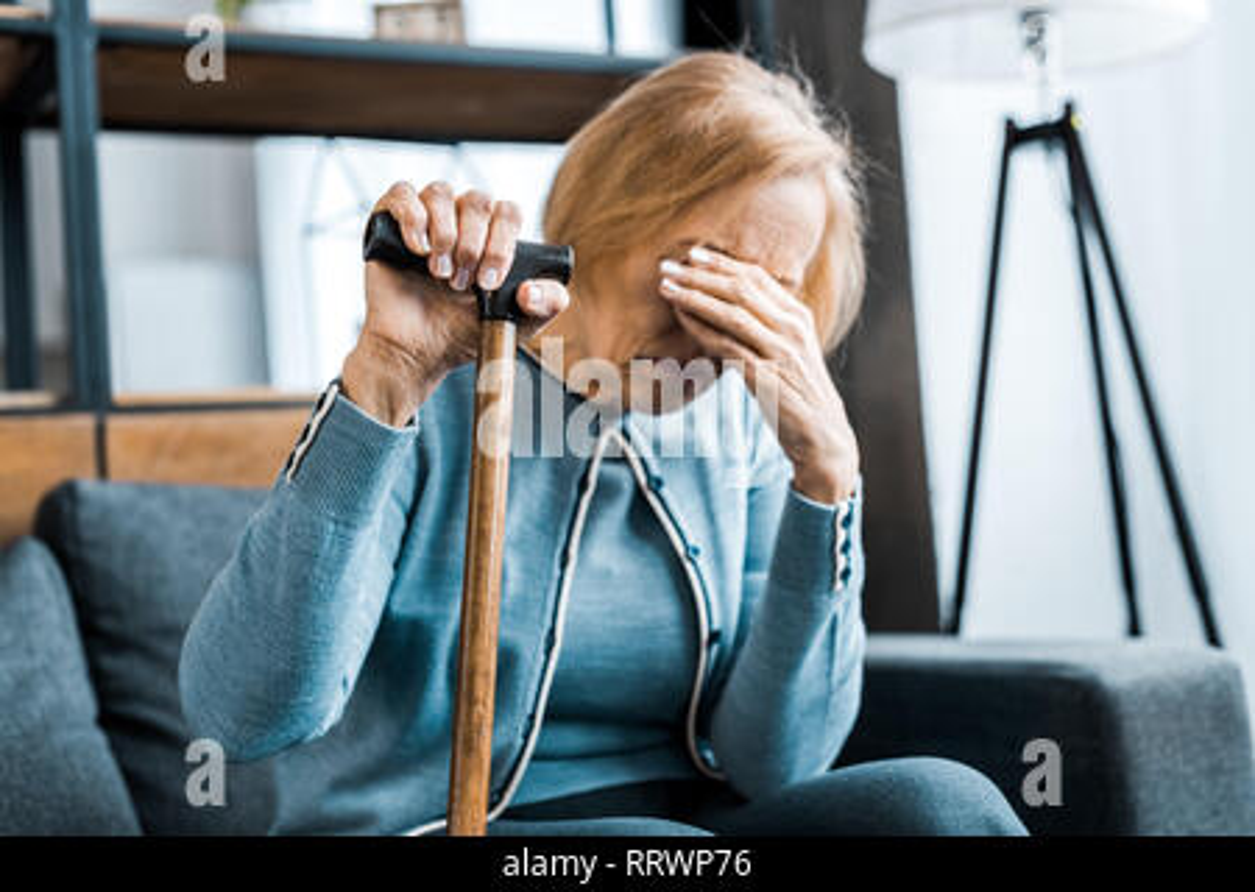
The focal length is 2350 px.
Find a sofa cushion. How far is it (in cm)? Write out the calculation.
Pixel: (146, 634)
Endpoints: (124, 483), (191, 832)
Span in pixels = √((191 - 124)² + (832 - 483)²) = 355 px
Physical span ≈ 31.3 cm
Depth = focal length × physical span / span in pixels = 2350 × 31.3 / 355 = 207.2 cm
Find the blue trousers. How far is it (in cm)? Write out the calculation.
Pixel: (785, 809)
Endpoints: (489, 832), (1002, 798)
Span in pixels = √((1002 - 489)² + (832 - 798)²) = 514 px
Physical span ≈ 35.2 cm
Depth = focal length × physical span / span in pixels = 2350 × 35.2 / 514 = 160.9 cm
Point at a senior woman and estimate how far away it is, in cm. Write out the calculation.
Pixel: (601, 531)
Endpoints: (442, 823), (793, 79)
Span in pixels = √((793 - 442)² + (823 - 79)²) = 823 px
Physical span ≈ 57.4 cm
Depth = focal length × physical span / span in pixels = 2350 × 57.4 / 823 = 163.9 cm
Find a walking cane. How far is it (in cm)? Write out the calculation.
Pixel: (481, 508)
Endpoints: (475, 832), (520, 246)
Span in pixels = √((520 - 475)² + (832 - 246)²) = 588 px
Physical span ≈ 33.4 cm
Depth = focal length × physical span / span in pixels = 2350 × 33.4 / 588 = 133.5 cm
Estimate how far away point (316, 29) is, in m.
2.397
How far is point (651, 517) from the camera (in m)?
1.751
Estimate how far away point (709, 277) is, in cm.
153.7
